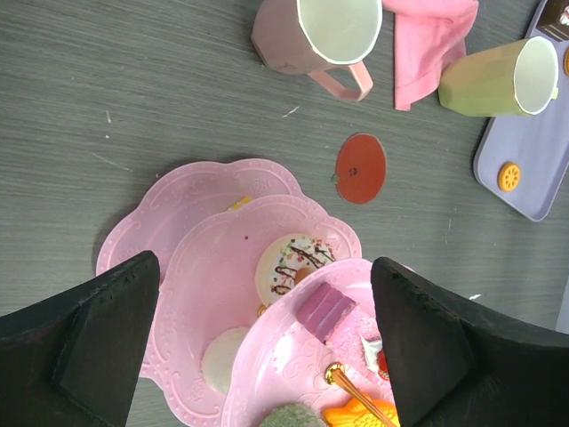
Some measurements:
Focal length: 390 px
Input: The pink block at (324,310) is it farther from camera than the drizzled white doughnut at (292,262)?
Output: Nope
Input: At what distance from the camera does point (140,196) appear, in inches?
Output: 14.2 inches, roughly.
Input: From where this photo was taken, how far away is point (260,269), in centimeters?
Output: 30.7 centimeters from the camera.
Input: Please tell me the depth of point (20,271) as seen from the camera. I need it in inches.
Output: I'd estimate 12.7 inches.
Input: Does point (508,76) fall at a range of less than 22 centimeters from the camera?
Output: Nope
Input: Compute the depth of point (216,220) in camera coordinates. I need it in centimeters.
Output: About 28.2 centimeters.
